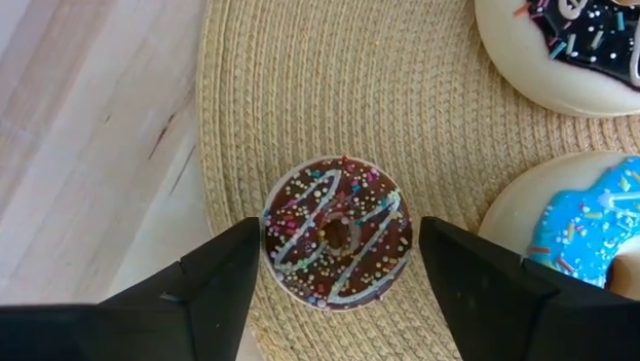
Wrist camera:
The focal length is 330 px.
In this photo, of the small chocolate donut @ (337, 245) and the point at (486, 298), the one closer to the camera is the point at (486, 298).
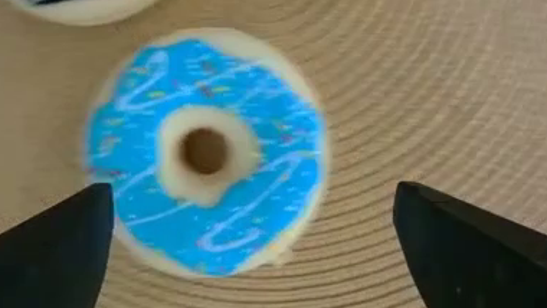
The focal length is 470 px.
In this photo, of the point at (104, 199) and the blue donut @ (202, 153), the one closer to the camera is the point at (104, 199).
